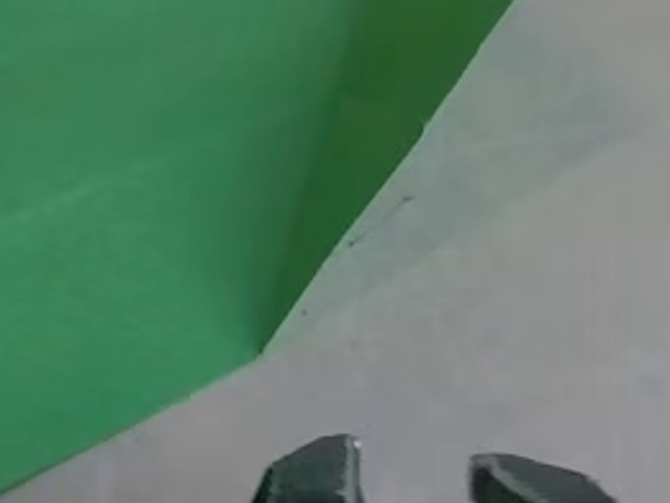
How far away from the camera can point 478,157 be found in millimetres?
159

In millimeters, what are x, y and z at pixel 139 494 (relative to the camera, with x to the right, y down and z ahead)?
(-25, 31, 126)

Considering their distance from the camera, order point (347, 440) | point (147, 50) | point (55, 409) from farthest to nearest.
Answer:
point (147, 50) → point (55, 409) → point (347, 440)

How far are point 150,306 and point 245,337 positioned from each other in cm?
1.5

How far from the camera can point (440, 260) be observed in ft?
0.486

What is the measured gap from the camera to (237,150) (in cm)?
16.3

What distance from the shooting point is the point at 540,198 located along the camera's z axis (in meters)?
0.154

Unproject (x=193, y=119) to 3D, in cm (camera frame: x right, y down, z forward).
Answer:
(-2.3, -2.1, 16.7)

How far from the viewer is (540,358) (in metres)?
0.139

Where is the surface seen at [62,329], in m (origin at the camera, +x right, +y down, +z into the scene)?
(-0.038, 0.011, 0.142)

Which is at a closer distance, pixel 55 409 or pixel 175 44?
pixel 55 409

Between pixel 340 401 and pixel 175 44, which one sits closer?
pixel 340 401

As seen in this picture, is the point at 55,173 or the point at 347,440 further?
the point at 55,173

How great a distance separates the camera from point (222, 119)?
16.7 cm

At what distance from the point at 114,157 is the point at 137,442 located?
2.01 inches

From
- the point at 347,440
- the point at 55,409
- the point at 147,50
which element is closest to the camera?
the point at 347,440

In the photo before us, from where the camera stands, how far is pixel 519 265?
148 mm

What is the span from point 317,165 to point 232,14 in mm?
37

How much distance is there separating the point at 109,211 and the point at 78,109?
0.88 inches

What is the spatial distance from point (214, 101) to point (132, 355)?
4.9cm

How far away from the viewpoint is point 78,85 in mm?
170

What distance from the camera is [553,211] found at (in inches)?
6.04

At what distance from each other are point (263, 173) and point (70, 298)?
36 mm
